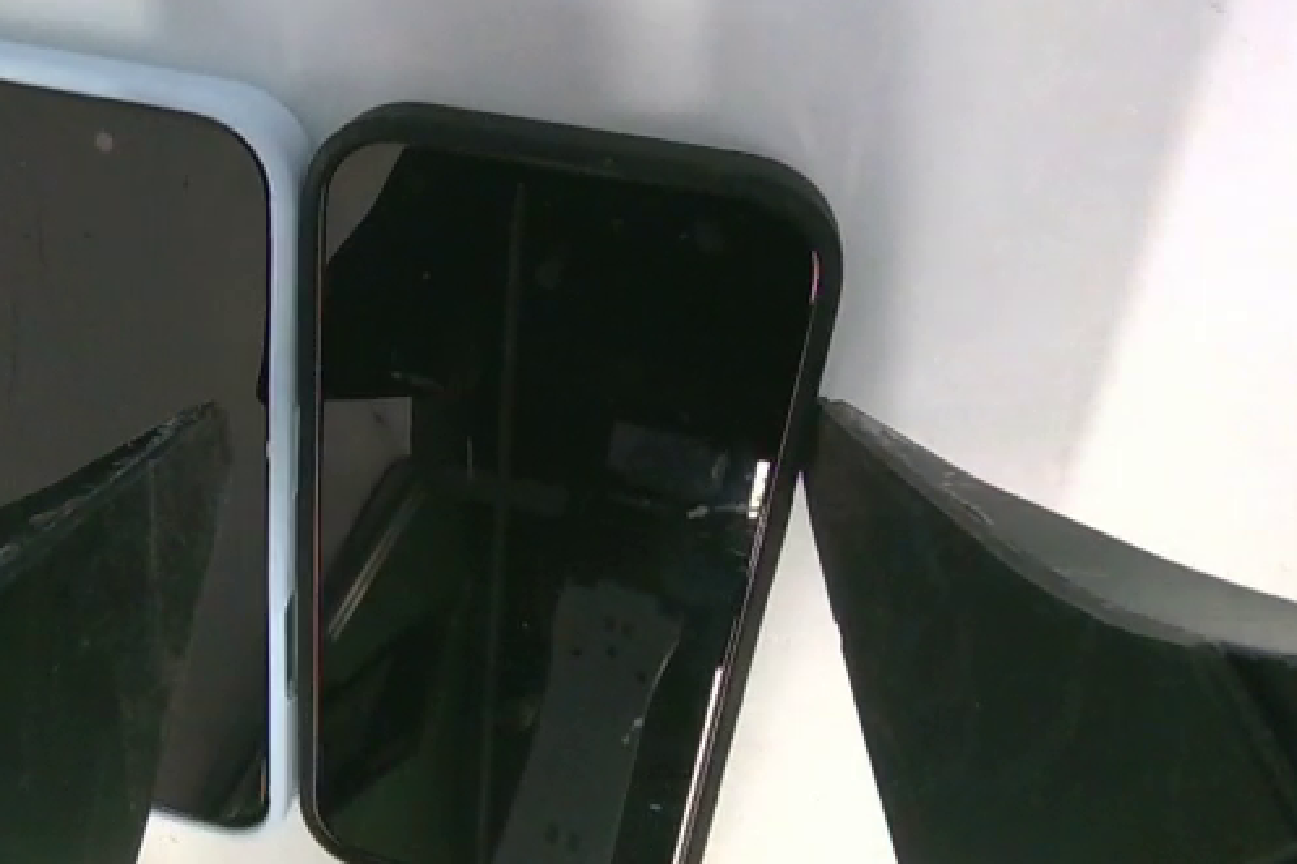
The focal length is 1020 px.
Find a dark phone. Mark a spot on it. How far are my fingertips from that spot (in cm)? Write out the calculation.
Where the fingertips would meet: pixel (513, 409), depth ≈ 14.9 cm
Dark phone: pixel (564, 330), depth ≈ 14.6 cm
Forward = object depth - fingertip depth = 14.6 - 14.9 = -0.3 cm
Right of the fingertips ≈ 0.7 cm
Down from the fingertips ≈ -1.2 cm
Straight-line distance = sqrt(forward^2 + right^2 + down^2) = sqrt((-0.3)^2 + 0.7^2 + (-1.2)^2) = 1.4 cm
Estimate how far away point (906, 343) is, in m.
0.144
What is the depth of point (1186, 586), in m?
0.079
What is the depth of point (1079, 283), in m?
0.135
